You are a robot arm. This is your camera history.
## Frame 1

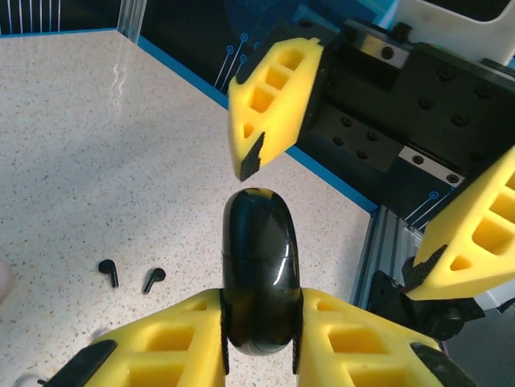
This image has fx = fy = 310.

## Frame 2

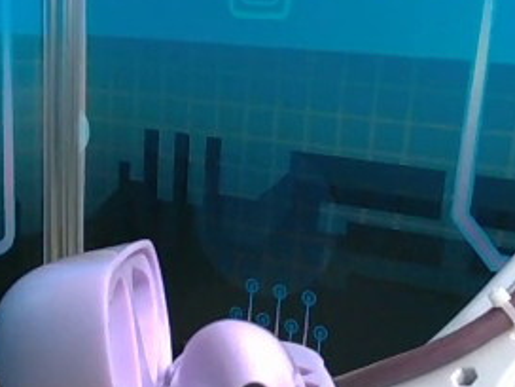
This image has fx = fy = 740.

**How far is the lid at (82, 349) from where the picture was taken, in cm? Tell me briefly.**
Estimated at 7.0 cm.

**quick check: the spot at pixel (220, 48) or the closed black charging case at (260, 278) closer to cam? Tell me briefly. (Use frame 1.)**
Closer: the closed black charging case at (260, 278)

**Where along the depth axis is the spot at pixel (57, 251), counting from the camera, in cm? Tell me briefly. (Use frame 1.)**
32.6 cm or so.

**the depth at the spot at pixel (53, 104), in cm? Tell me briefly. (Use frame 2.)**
About 93.6 cm.

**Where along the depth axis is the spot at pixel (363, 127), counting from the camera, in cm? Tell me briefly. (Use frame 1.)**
Somewhere near 16.6 cm.

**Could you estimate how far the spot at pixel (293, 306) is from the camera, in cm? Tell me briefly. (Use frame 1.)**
Maybe 7.6 cm.

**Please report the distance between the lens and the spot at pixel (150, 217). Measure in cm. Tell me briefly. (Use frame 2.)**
That's 92.9 cm.

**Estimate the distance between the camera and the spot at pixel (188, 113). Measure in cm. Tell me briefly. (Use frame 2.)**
Roughly 88.4 cm from the viewpoint.

